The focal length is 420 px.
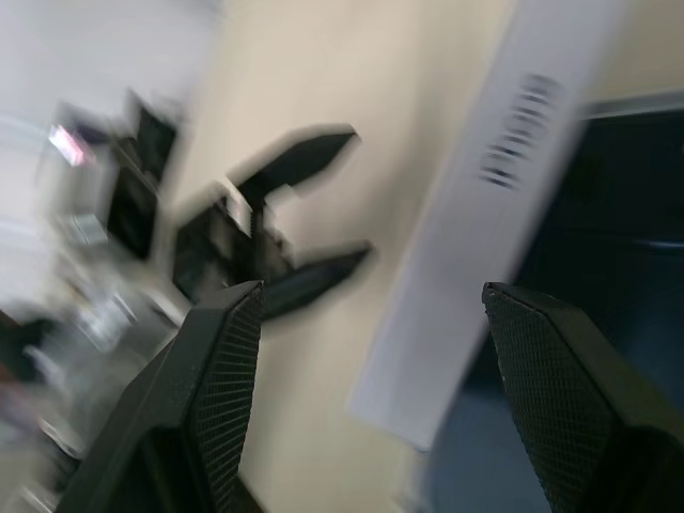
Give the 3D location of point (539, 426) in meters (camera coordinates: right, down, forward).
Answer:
(0.036, 0.030, 0.074)

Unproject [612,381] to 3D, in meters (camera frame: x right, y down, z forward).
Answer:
(0.040, 0.018, 0.061)

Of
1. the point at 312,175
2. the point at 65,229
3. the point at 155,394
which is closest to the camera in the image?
the point at 155,394

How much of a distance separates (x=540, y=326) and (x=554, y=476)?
0.081 feet

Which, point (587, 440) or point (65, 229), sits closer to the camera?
point (587, 440)

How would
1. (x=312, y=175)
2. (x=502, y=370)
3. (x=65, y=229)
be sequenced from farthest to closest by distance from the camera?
(x=312, y=175) → (x=65, y=229) → (x=502, y=370)

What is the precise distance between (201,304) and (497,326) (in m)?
0.064

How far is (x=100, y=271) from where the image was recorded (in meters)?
0.178

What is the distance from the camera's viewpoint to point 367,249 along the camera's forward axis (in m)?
0.192

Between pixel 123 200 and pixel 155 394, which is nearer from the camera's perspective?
pixel 155 394

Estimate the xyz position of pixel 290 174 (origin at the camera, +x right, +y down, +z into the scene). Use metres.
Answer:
(-0.024, -0.043, 0.221)

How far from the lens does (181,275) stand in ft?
0.666

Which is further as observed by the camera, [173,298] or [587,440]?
[173,298]

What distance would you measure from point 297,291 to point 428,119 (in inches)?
4.93

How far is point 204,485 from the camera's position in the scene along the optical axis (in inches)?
2.39

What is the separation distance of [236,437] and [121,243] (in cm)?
12.9

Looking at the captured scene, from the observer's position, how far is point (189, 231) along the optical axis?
0.669ft

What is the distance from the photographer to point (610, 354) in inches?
2.56

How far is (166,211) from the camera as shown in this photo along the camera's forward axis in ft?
0.685

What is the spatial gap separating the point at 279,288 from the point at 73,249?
85 millimetres

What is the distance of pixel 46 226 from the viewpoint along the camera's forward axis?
0.158 meters

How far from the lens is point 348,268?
0.615 feet
